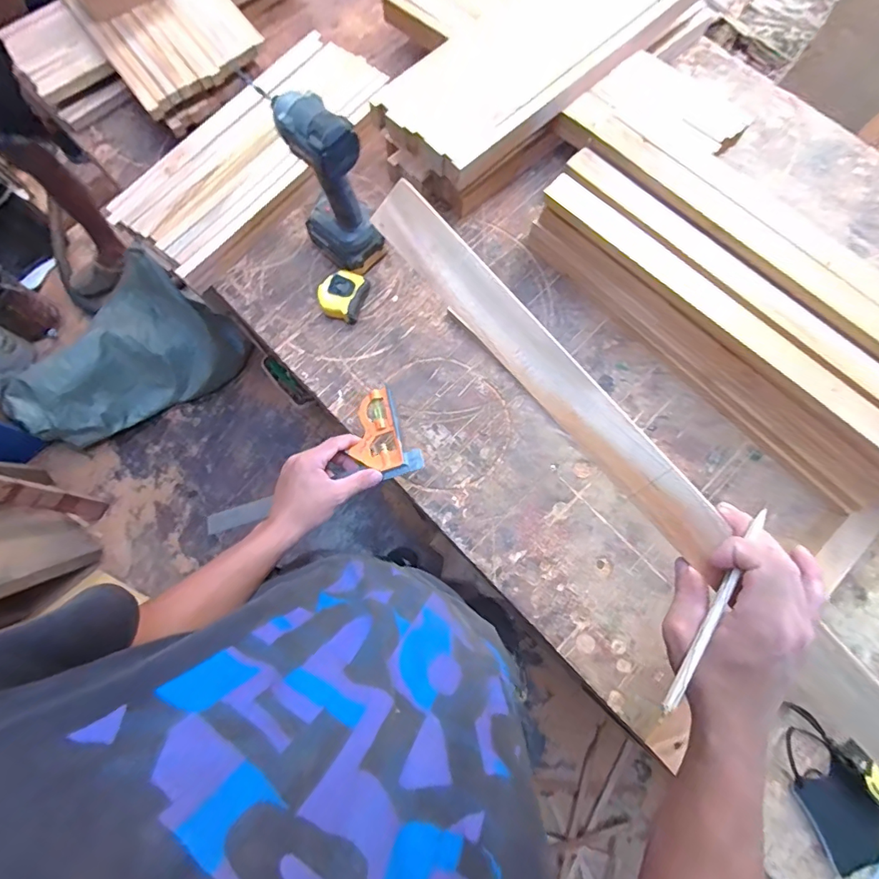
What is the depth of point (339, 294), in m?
0.682
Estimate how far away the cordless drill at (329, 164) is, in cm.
64.1
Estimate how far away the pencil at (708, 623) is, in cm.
30.7
